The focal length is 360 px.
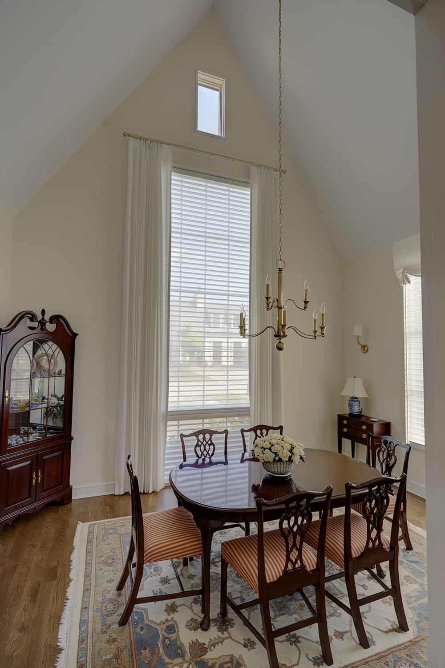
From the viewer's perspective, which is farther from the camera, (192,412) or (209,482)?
(192,412)

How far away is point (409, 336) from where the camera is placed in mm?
4301

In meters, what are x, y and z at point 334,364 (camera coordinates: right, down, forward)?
(1.67, 0.45, 5.30)

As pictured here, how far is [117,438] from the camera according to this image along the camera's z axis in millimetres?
3977

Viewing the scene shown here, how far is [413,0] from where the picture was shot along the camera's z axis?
3.45 feet

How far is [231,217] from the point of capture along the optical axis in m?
4.77

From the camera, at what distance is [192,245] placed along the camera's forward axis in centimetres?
454

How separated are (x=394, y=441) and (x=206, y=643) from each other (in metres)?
1.99

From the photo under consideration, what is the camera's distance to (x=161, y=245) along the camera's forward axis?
4.23 meters

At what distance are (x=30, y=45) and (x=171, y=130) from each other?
2329mm

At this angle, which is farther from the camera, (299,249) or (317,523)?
(299,249)

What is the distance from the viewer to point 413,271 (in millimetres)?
4117

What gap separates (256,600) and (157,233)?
3.60m

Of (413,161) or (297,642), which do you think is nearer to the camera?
(297,642)

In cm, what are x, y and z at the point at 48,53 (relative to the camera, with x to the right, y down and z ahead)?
(-121, -194, 247)

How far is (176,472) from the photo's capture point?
2.71m

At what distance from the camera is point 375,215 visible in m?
4.49

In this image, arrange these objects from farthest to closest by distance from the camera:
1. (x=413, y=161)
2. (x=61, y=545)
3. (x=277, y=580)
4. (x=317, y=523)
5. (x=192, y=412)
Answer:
(x=192, y=412) > (x=413, y=161) > (x=61, y=545) > (x=317, y=523) > (x=277, y=580)

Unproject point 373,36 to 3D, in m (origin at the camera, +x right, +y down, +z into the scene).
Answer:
(1.34, -2.63, 3.15)

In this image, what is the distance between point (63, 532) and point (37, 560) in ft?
1.36

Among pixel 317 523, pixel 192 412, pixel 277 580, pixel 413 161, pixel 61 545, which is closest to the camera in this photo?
pixel 277 580

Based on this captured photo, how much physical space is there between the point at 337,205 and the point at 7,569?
5.26m

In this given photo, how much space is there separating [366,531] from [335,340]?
334cm
